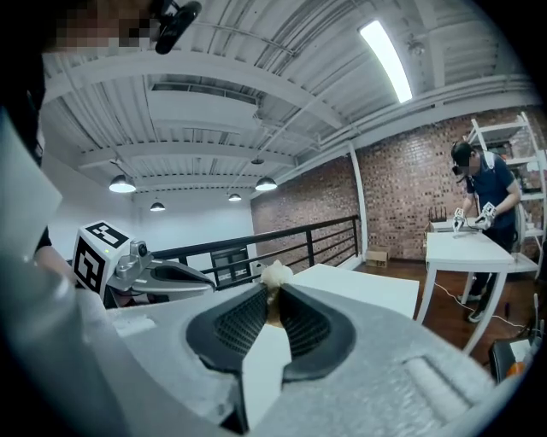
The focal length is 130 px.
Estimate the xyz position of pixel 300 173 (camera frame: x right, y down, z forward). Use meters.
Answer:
(0.725, -1.365, 3.688)

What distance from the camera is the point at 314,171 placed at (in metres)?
3.303

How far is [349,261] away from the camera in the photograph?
228.7 cm

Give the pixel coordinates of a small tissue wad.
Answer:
[275, 274]

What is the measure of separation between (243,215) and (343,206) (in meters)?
4.611

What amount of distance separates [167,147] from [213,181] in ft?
7.486

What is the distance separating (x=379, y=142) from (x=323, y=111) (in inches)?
50.85

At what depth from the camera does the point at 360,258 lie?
2361 mm

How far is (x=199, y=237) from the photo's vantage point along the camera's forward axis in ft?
16.347

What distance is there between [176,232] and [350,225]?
6.013 m

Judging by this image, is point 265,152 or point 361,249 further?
point 265,152

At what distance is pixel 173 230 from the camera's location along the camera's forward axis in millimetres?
4411

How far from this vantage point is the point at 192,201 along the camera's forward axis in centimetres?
488.4

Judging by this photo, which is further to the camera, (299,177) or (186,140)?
(299,177)

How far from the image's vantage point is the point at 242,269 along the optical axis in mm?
6196

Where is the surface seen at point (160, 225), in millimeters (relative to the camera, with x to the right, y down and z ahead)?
(-4623, 251, 4148)

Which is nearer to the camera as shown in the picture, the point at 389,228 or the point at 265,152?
the point at 389,228

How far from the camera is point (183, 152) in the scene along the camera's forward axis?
2053 millimetres
